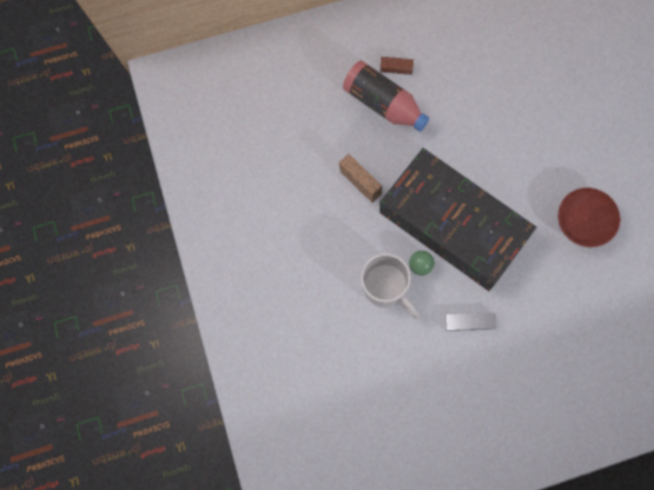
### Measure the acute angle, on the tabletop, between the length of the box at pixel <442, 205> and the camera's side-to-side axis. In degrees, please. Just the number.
38

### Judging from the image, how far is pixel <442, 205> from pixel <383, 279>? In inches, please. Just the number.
6.2

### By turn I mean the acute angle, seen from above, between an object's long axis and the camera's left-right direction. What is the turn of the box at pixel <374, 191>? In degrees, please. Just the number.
47

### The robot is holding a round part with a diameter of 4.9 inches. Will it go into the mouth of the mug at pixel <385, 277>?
no

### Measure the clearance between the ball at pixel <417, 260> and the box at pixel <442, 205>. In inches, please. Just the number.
0.4

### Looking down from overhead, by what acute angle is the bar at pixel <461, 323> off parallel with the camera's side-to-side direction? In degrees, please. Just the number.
1

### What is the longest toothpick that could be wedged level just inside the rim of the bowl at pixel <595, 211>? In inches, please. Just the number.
3.9

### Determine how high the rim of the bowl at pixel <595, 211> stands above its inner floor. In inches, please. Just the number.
1.2

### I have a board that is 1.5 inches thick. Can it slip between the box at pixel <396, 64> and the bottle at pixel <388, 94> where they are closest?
no

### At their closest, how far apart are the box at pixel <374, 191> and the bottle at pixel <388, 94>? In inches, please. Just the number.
3.7

